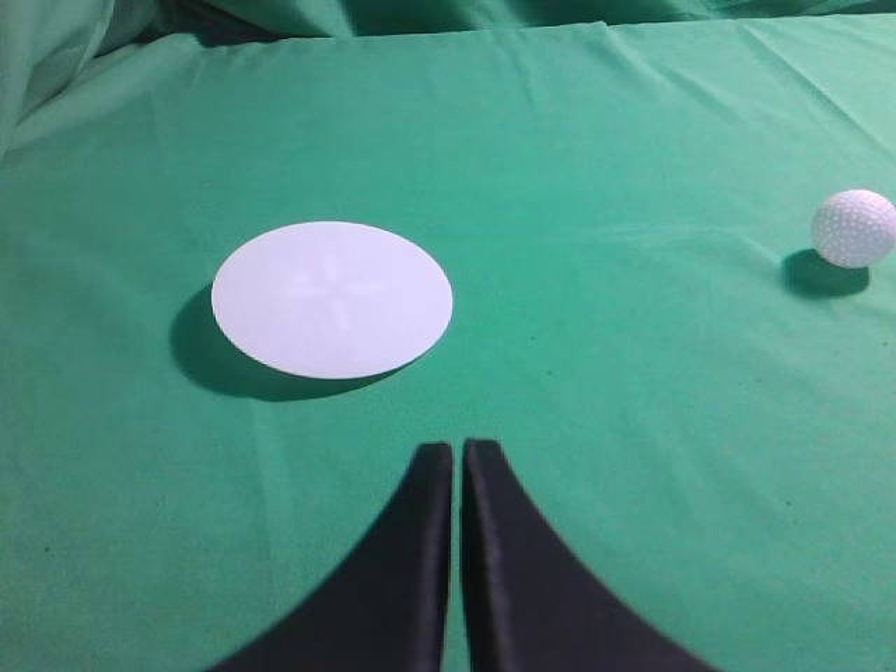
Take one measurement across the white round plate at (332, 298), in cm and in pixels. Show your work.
Physical size ~ 11.8 cm
Edge pixels: (212, 300), (452, 300)
Size in pixels = 452 - 212 = 240 px
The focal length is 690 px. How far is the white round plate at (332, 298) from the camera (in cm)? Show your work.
Distance = focal length * physical size / size in pixels = 690 * 11.8 / 240 = 33.9 cm
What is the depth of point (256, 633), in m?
0.228
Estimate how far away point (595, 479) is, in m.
0.269
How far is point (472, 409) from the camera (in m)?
0.297
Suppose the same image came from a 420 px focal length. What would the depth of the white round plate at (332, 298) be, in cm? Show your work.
Distance = focal length * physical size / size in pixels = 420 * 11.8 / 240 = 20.6 cm
